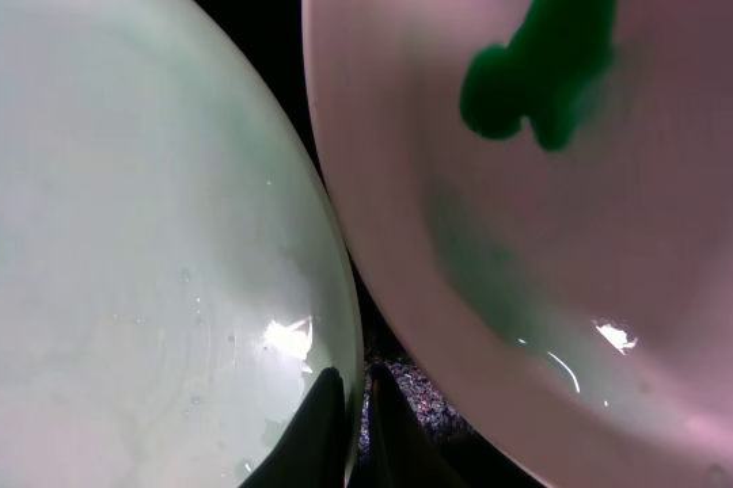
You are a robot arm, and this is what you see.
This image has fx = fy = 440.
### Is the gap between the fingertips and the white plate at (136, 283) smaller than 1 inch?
no

